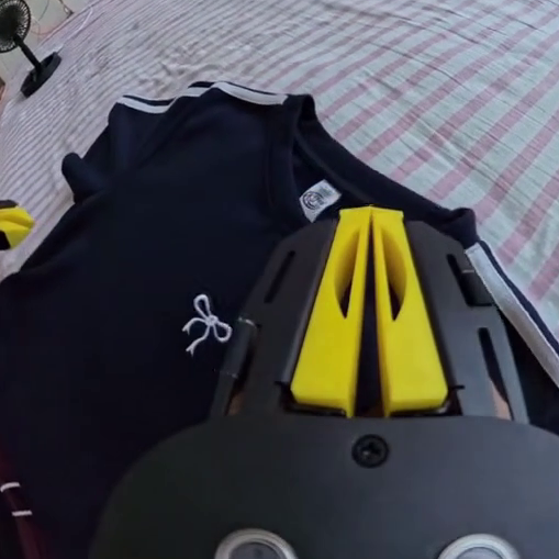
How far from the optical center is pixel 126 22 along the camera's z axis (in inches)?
30.44

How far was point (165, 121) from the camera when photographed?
0.425m

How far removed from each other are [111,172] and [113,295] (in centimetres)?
20.5

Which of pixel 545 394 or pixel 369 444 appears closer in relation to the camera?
pixel 369 444

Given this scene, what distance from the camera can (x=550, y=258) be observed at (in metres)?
0.204

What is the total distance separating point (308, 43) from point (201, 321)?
0.457 m

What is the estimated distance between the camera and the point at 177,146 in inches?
15.89

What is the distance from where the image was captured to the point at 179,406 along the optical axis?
28.9cm

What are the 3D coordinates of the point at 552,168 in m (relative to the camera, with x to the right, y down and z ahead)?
(0.279, -0.106, 0.216)

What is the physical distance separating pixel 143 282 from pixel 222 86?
0.942ft

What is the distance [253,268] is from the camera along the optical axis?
11.68 inches

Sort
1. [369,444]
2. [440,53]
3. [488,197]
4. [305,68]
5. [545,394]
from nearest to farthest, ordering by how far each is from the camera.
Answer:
[369,444]
[545,394]
[488,197]
[440,53]
[305,68]

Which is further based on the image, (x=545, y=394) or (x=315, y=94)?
(x=315, y=94)

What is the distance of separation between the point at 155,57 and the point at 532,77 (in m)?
0.763

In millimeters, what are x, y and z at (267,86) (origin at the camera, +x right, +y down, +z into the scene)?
(-33, -282, 405)

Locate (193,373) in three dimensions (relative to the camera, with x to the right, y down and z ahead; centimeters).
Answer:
(-8.3, 8.9, 29.2)

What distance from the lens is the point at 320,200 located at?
29.8 centimetres

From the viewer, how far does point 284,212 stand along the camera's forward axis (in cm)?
30.0

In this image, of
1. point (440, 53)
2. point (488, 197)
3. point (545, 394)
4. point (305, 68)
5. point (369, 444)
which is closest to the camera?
point (369, 444)

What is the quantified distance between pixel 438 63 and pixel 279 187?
283 millimetres

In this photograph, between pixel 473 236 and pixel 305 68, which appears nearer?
pixel 473 236

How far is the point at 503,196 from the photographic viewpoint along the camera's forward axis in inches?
9.24

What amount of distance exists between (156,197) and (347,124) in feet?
0.847
